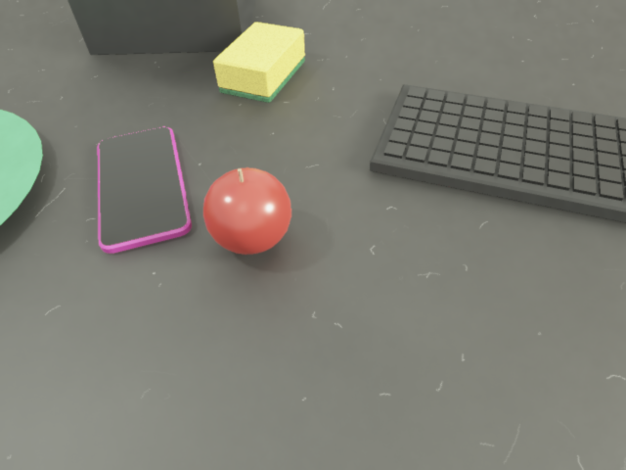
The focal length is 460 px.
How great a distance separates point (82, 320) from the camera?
1.036 feet

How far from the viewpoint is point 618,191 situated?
357mm

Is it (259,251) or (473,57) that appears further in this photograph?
(473,57)

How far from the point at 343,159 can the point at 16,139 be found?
0.31 m

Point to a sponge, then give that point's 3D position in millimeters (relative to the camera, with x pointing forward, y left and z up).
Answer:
(260, 62), at (469, 53, 176)

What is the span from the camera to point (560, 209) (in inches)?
14.45

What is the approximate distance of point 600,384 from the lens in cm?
27.4

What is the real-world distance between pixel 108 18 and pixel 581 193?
0.53 meters

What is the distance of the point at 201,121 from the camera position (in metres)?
0.47

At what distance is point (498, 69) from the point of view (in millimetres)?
516

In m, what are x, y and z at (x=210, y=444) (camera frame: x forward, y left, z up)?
(0.259, 0.057, -0.117)

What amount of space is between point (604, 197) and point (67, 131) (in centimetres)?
49.2

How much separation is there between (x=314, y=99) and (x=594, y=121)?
267 millimetres

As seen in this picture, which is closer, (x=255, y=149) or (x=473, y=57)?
(x=255, y=149)

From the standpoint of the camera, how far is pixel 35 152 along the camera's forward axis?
0.42 m

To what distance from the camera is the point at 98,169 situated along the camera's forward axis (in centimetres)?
41.1

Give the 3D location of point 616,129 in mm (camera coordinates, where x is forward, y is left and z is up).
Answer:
(413, -272, 94)
